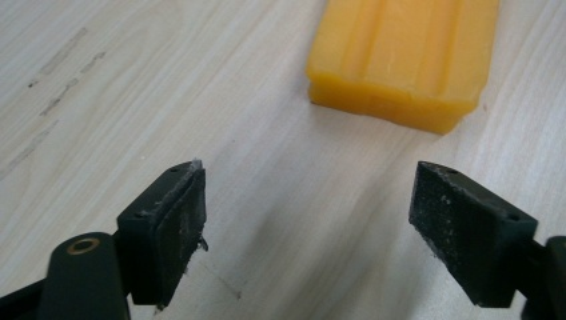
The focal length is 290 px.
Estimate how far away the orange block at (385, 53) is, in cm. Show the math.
Physical size ≈ 7.2 cm
Opposite edges: (312, 42), (489, 70)
Apparent size = √((489 − 312)² + (70 − 42)²) = 179 px
Depth = focal length × physical size ÷ apparent size = 290 × 7.2 ÷ 179 = 11.7 cm
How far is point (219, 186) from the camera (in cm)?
14.3
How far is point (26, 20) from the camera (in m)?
0.197
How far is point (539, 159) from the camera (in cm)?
12.9
